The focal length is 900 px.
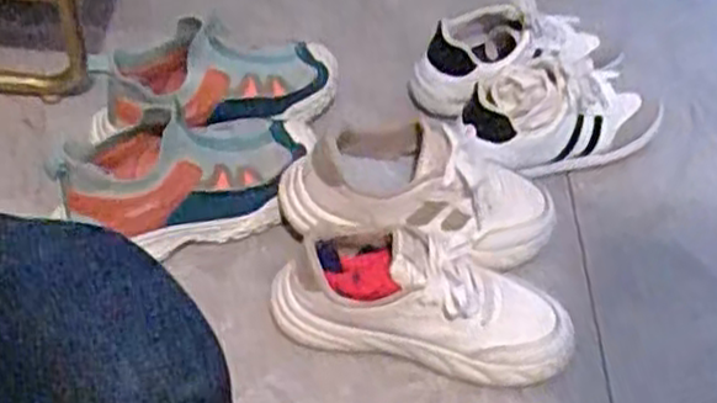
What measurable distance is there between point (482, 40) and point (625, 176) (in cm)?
19.9

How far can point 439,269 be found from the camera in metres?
0.699

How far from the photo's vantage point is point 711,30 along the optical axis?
1084 mm

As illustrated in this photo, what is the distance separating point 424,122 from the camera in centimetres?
76.7

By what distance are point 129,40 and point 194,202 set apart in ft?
0.942

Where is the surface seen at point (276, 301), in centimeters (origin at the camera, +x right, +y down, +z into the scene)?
(-6.9, 8.4, 74.5)

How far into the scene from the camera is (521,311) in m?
0.731

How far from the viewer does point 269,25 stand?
122.3 cm

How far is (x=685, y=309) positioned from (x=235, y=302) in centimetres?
40.8

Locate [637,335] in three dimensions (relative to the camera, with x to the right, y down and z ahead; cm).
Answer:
(24.5, 11.9, 80.6)

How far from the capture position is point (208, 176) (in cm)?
75.5

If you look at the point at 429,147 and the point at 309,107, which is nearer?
the point at 429,147

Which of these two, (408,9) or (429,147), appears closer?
(429,147)

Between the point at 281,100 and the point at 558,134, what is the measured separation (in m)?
0.265

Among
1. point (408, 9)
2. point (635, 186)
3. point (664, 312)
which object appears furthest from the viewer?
point (408, 9)

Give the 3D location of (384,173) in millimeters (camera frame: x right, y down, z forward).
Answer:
(23, -25, 810)

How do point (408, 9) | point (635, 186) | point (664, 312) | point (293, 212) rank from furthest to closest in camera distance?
point (408, 9), point (635, 186), point (664, 312), point (293, 212)

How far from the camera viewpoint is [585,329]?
790 millimetres

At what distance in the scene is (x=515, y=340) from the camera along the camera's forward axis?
71.7 centimetres

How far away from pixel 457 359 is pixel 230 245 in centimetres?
23.1

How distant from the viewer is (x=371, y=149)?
2.596ft

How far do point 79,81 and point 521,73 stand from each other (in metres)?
0.439

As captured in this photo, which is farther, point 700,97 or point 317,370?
point 700,97
